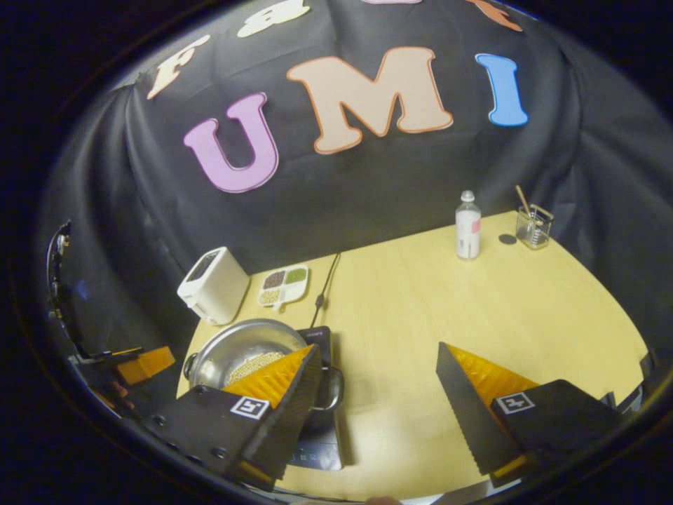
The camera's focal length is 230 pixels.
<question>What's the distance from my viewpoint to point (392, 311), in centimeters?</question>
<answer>46.4 cm</answer>
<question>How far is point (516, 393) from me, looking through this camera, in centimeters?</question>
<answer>5.1 cm</answer>
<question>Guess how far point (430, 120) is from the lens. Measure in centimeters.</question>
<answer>44.4 cm</answer>
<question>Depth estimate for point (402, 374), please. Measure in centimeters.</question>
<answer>32.9 cm</answer>
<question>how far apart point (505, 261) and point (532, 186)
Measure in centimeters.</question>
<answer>40.0 cm</answer>
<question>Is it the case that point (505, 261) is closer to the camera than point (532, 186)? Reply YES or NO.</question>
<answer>YES</answer>
